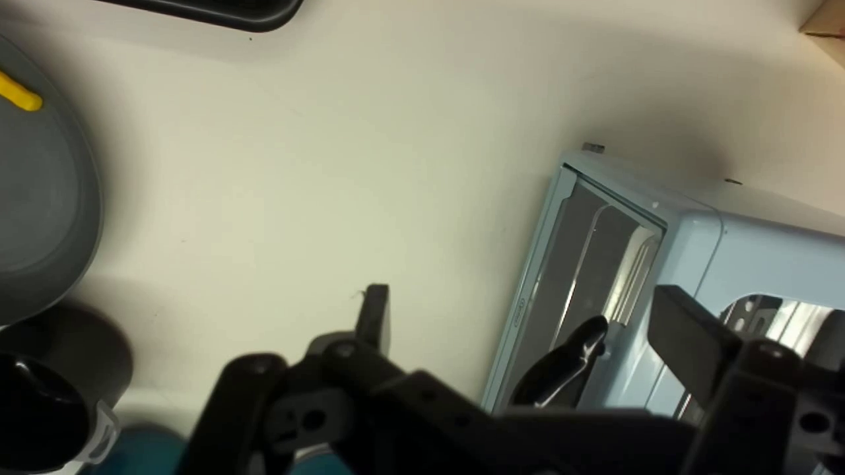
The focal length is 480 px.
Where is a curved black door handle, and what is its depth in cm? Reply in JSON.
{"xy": [558, 373], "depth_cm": 26.7}
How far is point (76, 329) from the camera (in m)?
0.413
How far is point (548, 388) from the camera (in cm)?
27.1
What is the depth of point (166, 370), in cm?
45.9
